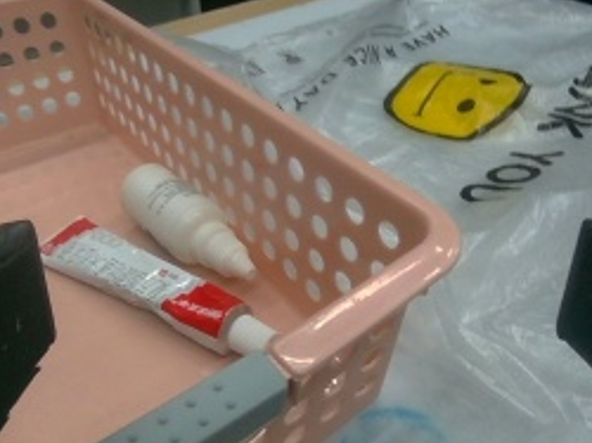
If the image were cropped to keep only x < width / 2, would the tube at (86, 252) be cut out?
No.

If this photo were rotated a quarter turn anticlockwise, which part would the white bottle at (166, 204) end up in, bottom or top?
Bottom.

